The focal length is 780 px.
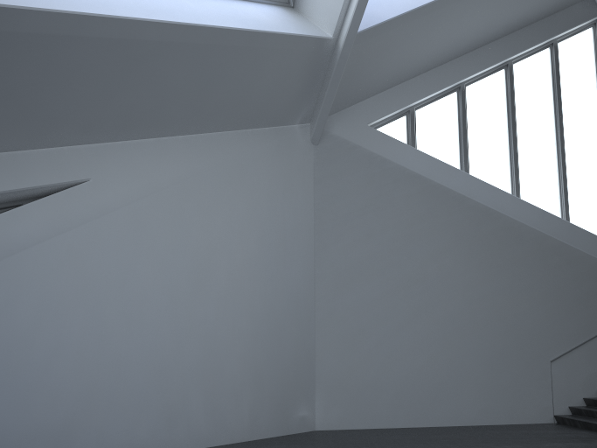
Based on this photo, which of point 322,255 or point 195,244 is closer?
point 195,244

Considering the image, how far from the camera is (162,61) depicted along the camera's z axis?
1052 centimetres

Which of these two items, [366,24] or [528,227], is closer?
[366,24]

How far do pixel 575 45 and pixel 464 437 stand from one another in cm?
1049

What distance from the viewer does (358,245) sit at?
15541 mm

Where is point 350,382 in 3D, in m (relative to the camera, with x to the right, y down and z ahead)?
(1.00, 3.06, 14.99)

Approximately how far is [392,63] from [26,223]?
29.1ft

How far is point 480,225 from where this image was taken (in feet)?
54.0

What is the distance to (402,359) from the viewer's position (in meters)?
15.4

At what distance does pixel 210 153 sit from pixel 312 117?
3.43m

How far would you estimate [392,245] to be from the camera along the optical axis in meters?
15.8

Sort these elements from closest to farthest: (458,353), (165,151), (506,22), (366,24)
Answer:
(165,151), (366,24), (458,353), (506,22)

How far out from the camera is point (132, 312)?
10615 millimetres

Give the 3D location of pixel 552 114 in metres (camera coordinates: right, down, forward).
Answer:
(6.02, -2.60, 18.27)

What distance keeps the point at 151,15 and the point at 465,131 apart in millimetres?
9315

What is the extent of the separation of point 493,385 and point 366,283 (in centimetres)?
342

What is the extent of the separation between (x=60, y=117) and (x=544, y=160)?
473 inches

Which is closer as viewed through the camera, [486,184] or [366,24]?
[366,24]

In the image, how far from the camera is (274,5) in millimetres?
13611

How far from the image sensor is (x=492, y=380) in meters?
15.9

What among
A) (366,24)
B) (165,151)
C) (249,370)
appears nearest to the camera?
(165,151)

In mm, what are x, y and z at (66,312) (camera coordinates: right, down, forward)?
(-2860, 1095, 9610)

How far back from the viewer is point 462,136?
17.3 metres
